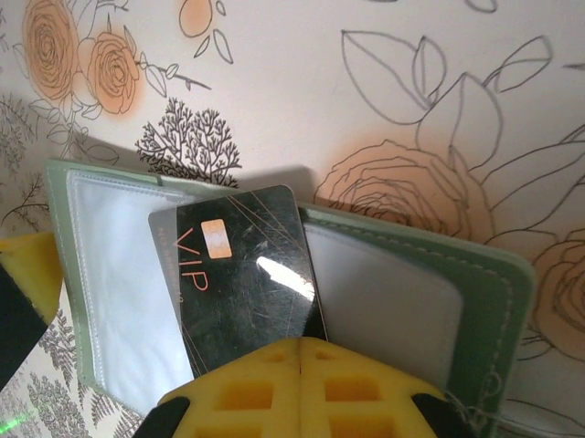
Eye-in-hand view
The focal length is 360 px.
How far does the camera sit from the surface at (392, 380)? (in cm) Return JSON.
=> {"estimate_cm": 6.8}
How far from the camera would you say the surface at (447, 124) is? (in cm) Return JSON.
=> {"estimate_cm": 7.1}
Depth of the surface at (363, 398) from the viewer? (in cm) Return JSON.
=> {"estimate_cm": 7.2}
Does the gap between the lens and the surface at (440, 303) exceed 3 centimetres? Return JSON.
=> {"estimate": true}
The surface at (388, 315): more than 3.7 centimetres from the lens or not? Return JSON.
=> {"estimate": true}
what is distance of the surface at (547, 405) to the camera
(in cm) Return JSON.
=> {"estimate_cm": 7.2}
In this picture, how far from the camera is the surface at (111, 43)? (in cm) Return JSON.
=> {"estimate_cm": 11.8}
What's the 3D distance the surface at (547, 405) to the surface at (440, 303)? (in cm) Return JSON.
=> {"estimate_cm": 2.9}
